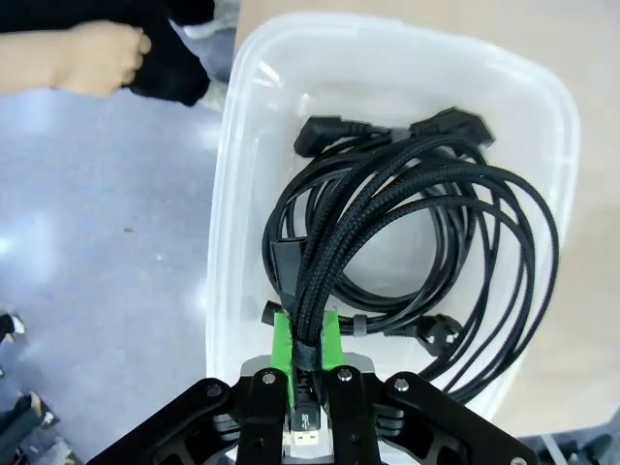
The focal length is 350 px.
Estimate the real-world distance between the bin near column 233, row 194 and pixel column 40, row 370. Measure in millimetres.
Close to 2368mm.

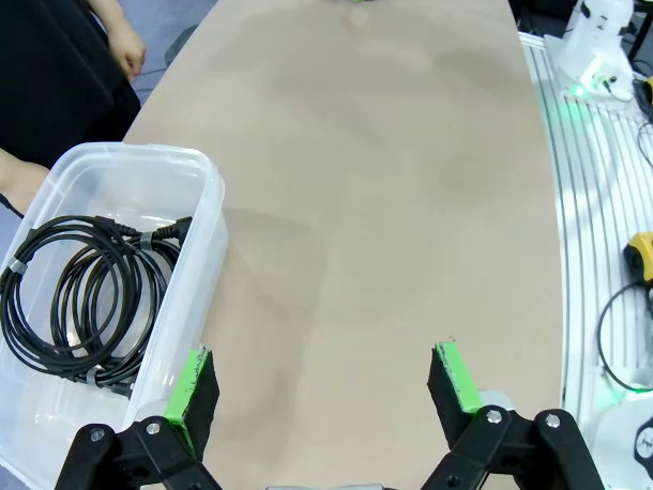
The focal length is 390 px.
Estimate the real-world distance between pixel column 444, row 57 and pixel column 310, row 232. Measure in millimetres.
Close to 374mm.

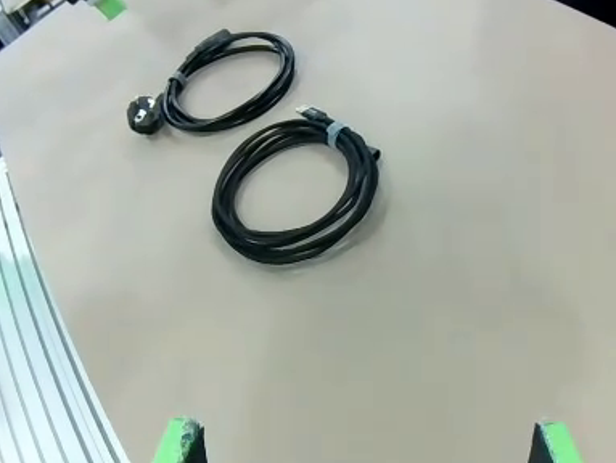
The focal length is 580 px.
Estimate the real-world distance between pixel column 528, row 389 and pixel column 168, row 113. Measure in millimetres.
Close to 459mm.

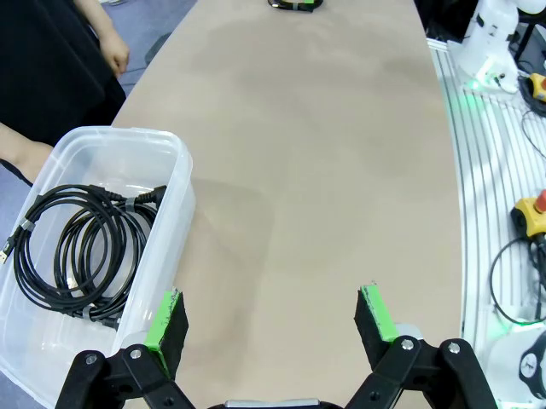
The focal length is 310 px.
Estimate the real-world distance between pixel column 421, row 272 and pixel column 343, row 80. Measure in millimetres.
Close to 356mm.

